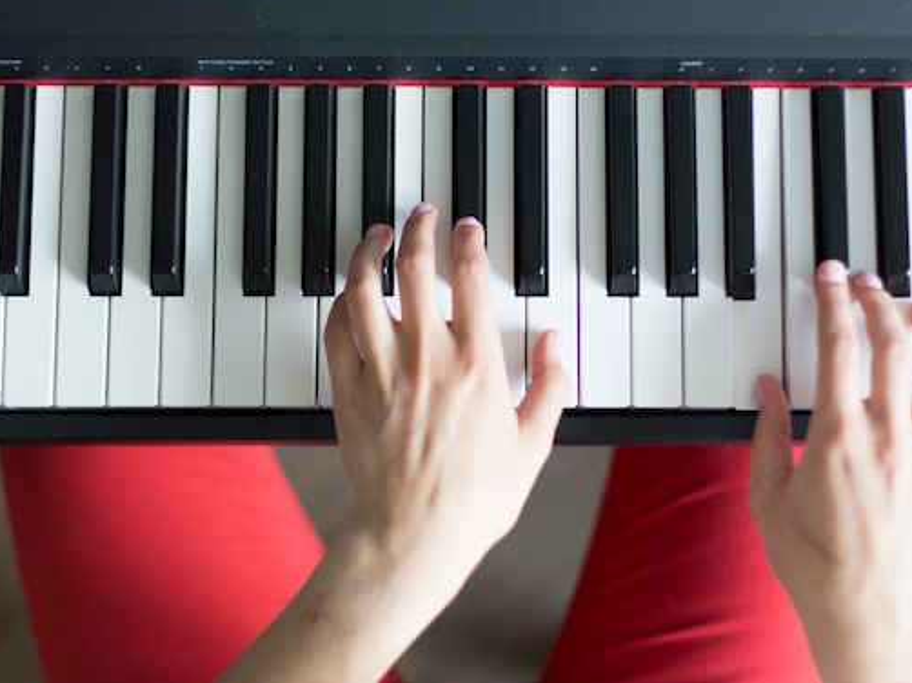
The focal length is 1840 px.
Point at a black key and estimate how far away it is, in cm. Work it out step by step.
Position in the image: (738, 195)
Edges: (736, 86), (740, 298)
Span in the image = √((740 - 736)² + (298 - 86)²) = 212 px
True span ≈ 9.6 cm
Depth = focal length · true span / span in the image = 1840 · 9.6 / 212 = 83.3 cm
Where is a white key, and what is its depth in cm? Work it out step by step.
Position in the image: (77, 264)
Edges: (77, 86), (80, 405)
Span in the image = √((80 - 77)² + (405 - 86)²) = 319 px
True span ≈ 14.4 cm
Depth = focal length · true span / span in the image = 1840 · 14.4 / 319 = 83.1 cm
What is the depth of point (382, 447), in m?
0.795
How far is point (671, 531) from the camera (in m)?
0.931
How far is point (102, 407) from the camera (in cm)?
82.8
